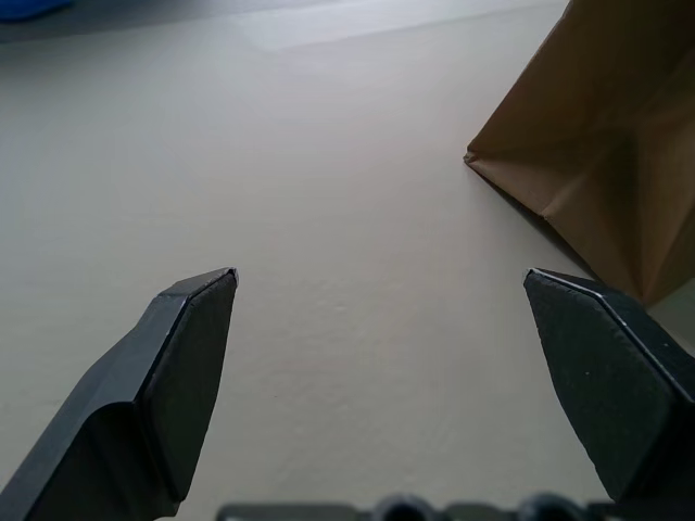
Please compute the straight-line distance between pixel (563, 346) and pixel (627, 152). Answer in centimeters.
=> 14.5 centimeters or so.
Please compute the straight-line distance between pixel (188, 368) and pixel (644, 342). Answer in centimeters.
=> 7.3 centimeters or so.
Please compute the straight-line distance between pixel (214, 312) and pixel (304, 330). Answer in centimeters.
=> 5.1 centimeters or so.
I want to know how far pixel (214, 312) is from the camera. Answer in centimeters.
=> It's about 8.7 centimeters away.
